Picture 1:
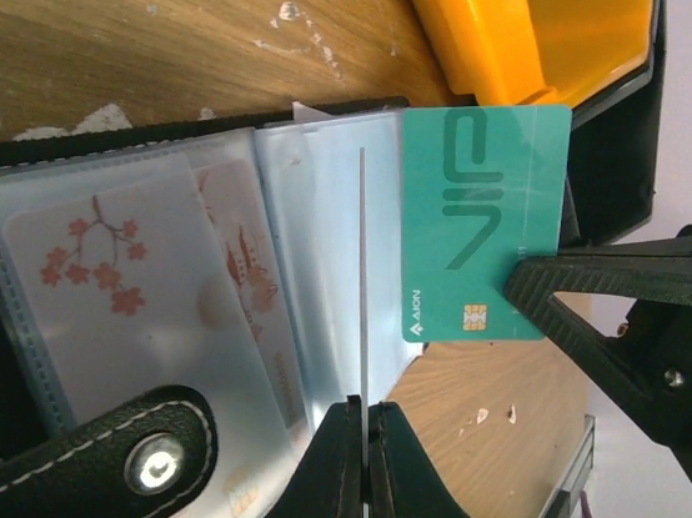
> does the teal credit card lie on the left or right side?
right
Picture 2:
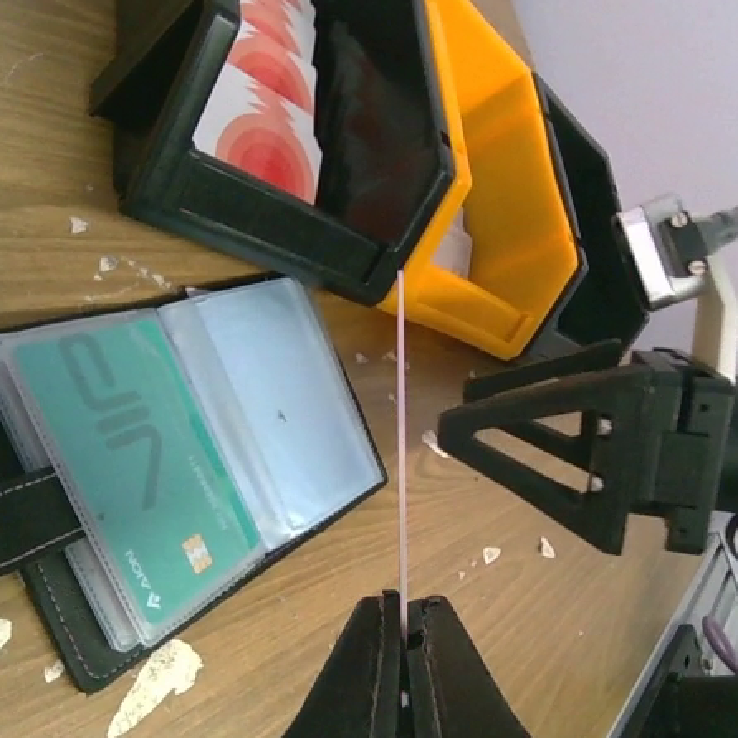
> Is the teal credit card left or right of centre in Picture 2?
left
